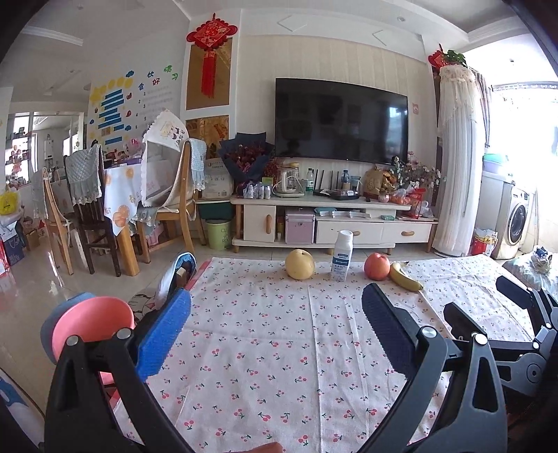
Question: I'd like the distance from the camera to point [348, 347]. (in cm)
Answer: Its depth is about 33.6 cm.

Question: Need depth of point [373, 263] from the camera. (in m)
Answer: 0.547 m.

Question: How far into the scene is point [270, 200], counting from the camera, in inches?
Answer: That's 60.8 in.

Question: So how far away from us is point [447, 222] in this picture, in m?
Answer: Point [447, 222] sits about 1.450 m away.

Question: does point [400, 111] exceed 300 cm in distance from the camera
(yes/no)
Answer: No.

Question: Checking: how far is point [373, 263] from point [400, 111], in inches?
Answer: It's about 68.1 in.

